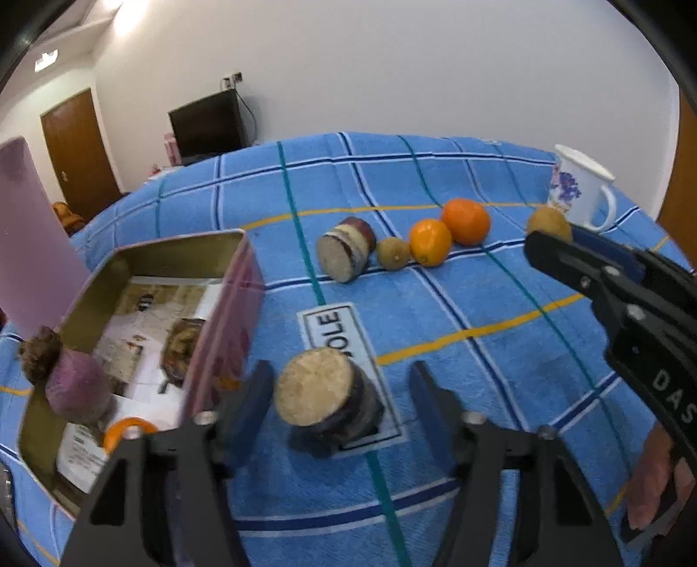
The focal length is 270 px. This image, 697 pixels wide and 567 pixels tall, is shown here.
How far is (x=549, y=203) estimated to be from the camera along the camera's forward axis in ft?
0.903

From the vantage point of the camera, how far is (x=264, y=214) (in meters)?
0.239

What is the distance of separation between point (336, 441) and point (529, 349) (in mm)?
132

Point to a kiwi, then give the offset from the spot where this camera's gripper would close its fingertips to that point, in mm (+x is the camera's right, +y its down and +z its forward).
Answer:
(393, 253), offset (38, -67, 58)

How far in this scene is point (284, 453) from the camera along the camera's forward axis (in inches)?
4.38

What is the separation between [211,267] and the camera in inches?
7.54

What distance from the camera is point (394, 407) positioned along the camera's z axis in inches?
4.93

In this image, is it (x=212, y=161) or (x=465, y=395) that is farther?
(x=212, y=161)

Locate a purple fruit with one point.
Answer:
(79,388)

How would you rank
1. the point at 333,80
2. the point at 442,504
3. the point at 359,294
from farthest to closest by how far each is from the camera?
1. the point at 333,80
2. the point at 359,294
3. the point at 442,504

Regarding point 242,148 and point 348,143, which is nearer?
point 348,143

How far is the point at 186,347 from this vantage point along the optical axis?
0.120 metres

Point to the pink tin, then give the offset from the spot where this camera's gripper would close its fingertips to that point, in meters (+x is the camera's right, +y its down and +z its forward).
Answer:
(244, 279), offset (-0.058, -0.046, 0.022)

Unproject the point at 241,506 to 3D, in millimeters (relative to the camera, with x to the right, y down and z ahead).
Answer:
(-47, 99, 91)

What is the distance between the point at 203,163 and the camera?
270mm

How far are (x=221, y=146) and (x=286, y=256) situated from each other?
1.708 metres

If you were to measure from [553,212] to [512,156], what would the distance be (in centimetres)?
30.6

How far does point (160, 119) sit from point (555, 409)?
9.379ft

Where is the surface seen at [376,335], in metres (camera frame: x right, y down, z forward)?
(0.021, 0.022, 0.158)

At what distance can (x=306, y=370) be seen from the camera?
0.105 m
